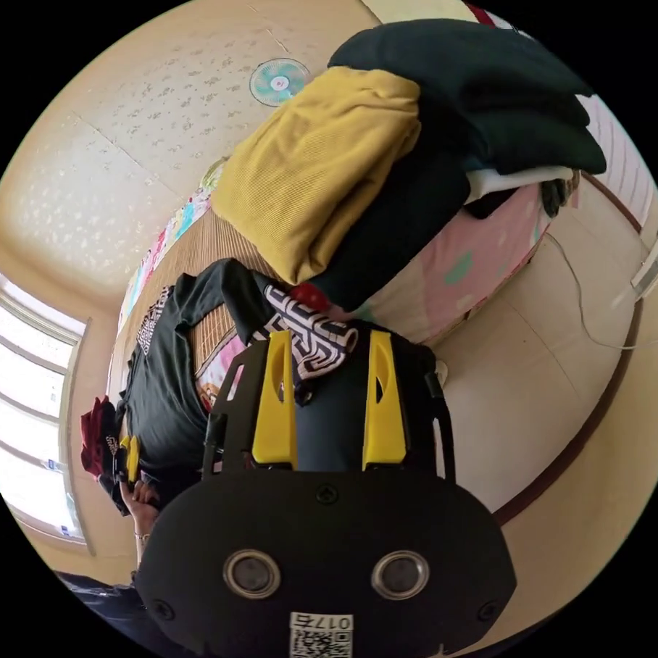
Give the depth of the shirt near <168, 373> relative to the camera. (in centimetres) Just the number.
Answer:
40.6
